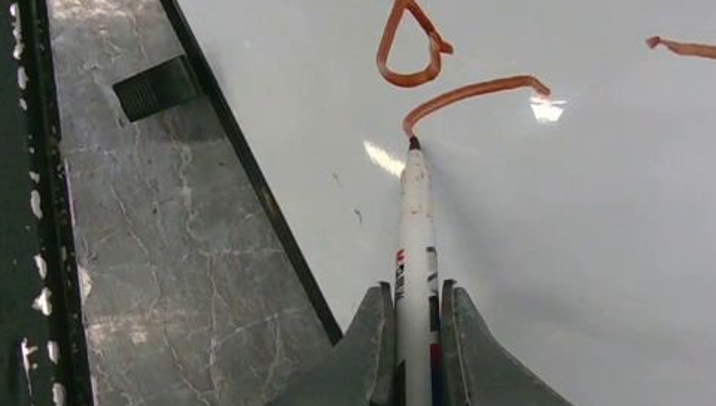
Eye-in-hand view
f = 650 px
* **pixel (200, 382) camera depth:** 0.237 m
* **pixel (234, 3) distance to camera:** 0.198 m
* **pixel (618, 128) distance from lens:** 0.158 m
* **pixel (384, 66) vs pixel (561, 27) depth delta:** 0.025 m
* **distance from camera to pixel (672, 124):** 0.152 m
